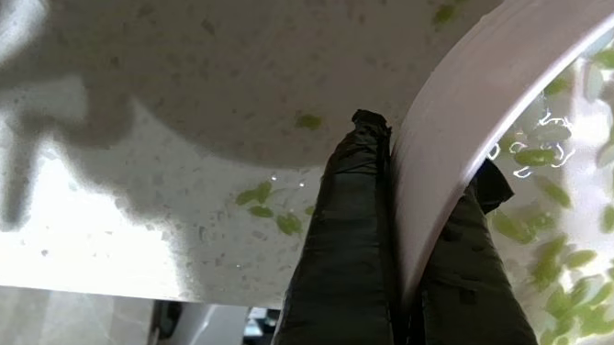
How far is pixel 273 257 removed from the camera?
22.3 cm

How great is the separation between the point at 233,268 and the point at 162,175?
0.05 meters

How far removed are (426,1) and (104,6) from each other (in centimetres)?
10.2

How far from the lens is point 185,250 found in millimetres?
212

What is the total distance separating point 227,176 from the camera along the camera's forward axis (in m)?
0.20

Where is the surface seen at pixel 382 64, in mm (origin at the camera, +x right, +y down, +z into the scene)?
(26, -37, 206)

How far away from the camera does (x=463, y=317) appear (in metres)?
0.09

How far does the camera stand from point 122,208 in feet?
0.65

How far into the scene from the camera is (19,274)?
0.644 ft

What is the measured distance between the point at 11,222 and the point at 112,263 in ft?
0.11

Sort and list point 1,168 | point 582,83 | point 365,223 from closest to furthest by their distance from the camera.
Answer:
1. point 365,223
2. point 582,83
3. point 1,168

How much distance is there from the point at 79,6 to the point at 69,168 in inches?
1.93

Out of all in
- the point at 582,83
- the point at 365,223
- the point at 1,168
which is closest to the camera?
the point at 365,223

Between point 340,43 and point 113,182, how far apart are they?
0.09 metres

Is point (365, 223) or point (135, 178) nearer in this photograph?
point (365, 223)

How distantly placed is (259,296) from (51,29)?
0.12m

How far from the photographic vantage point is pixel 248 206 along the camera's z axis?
0.696 feet

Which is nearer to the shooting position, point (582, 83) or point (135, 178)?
point (582, 83)

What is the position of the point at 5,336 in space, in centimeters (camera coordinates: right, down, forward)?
(-55.9, 30.4, 112.2)

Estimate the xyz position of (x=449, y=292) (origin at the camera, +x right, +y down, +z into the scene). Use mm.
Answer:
(22, 18, 89)

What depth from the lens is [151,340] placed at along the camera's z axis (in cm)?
115.1

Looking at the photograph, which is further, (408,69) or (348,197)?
(408,69)

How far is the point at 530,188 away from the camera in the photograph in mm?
150
